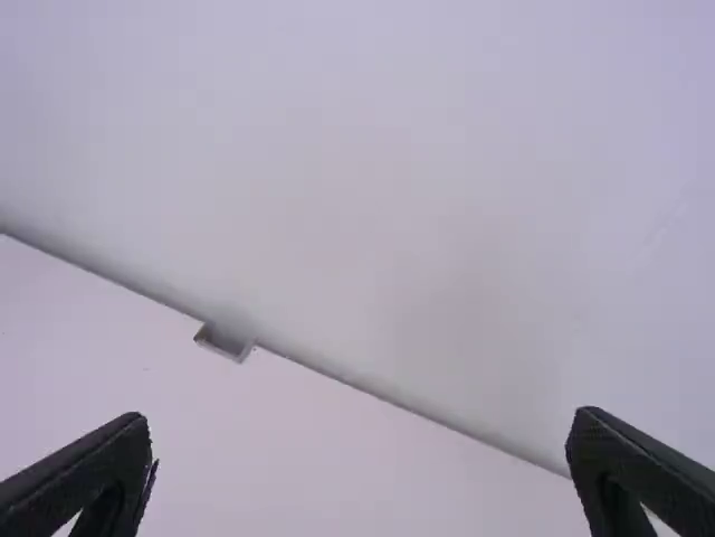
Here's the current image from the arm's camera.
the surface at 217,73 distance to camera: 373 mm.
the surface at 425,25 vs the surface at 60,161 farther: The surface at 60,161.
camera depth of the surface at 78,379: 438 mm.
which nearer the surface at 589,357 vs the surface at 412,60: The surface at 412,60.
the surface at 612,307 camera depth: 389 mm.
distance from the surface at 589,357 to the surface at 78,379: 509 mm.
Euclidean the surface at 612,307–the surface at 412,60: 273 mm.
